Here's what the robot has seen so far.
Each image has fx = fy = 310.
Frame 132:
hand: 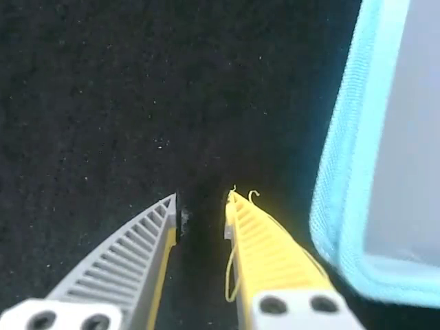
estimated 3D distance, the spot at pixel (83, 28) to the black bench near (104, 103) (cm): 3.7
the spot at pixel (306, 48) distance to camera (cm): 15.0
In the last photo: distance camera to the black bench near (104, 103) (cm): 14.6
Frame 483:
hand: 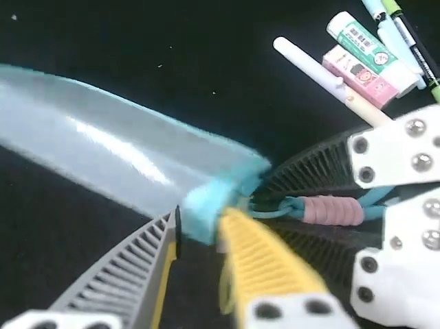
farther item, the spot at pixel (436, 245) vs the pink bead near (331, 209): pink bead near (331, 209)
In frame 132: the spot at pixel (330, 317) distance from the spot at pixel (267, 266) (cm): 2.2
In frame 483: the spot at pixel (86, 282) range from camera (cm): 8.5
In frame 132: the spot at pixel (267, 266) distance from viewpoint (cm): 8.9
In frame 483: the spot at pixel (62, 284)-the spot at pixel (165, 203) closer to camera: spot at pixel (165, 203)
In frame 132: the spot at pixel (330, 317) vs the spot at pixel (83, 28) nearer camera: spot at pixel (330, 317)
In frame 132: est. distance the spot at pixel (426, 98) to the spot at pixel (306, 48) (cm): 6.3
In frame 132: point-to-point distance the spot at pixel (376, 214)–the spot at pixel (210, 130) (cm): 8.7
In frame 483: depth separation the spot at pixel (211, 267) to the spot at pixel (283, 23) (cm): 5.0
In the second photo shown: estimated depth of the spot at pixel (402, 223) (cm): 11.2
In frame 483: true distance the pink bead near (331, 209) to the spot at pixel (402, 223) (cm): 6.9
